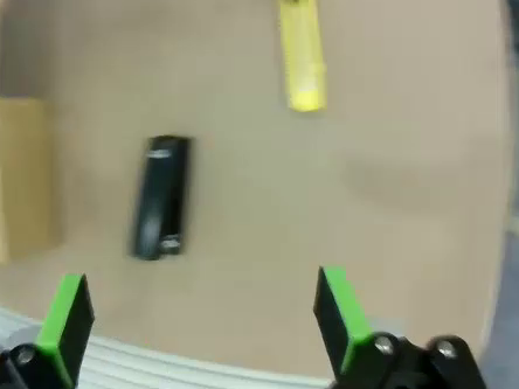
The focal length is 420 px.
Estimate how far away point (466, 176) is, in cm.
30.5
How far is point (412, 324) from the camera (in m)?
0.332
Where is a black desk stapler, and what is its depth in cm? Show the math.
Pixel: (158, 222)
Opposite edges: (154, 259), (168, 135)
Size in the image = sqrt((168 - 154)^2 + (259 - 135)^2) = 125 px
Physical size: about 11.5 cm
Distance = focal length * physical size / size in the image = 420 * 11.5 / 125 = 38.6 cm
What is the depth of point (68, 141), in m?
0.474
